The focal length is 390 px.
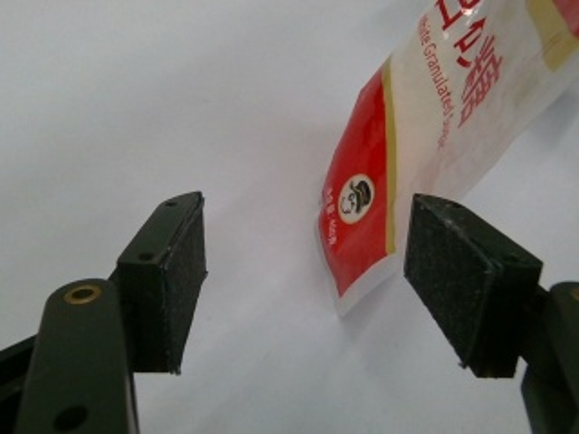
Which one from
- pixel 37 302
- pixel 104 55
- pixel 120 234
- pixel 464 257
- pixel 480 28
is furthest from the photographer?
pixel 104 55

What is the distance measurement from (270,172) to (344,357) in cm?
10.4

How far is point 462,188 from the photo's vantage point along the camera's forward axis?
135 mm

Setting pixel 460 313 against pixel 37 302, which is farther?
pixel 37 302

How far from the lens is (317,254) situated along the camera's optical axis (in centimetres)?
20.2

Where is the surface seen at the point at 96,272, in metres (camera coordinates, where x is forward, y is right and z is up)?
(0.170, -0.086, -0.025)

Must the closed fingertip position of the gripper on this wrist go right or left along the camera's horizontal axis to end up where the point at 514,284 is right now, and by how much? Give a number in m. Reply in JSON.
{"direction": "right", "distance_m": 0.038}

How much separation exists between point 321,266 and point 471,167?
3.41 inches

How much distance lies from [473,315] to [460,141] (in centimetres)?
8.1

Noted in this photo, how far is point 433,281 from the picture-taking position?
0.096 m

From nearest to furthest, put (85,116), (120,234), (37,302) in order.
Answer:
1. (37,302)
2. (120,234)
3. (85,116)

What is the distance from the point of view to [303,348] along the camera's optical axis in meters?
0.177

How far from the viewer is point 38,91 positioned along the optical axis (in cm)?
20.9

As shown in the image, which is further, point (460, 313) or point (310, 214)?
point (310, 214)

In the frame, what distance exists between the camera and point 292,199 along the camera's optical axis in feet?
0.704

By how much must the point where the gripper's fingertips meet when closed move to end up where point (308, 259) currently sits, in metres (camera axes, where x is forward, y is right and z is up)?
(0.087, 0.006, -0.019)

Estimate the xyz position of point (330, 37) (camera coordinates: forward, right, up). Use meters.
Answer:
(0.293, 0.030, 0.134)

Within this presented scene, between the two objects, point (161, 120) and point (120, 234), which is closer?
point (120, 234)

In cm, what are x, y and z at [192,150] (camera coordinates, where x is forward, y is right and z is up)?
(21.4, -5.3, 3.6)

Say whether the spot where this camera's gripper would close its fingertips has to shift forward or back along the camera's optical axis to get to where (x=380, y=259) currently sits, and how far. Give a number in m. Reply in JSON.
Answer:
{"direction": "forward", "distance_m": 0.037}

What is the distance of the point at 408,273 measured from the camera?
0.115 m

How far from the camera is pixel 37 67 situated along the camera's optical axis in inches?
8.51

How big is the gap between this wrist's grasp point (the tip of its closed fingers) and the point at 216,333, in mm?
84

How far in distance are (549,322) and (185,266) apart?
0.231 ft

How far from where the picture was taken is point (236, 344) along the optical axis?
0.559 ft

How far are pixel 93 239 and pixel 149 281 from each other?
122mm

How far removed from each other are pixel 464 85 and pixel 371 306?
10.7 centimetres
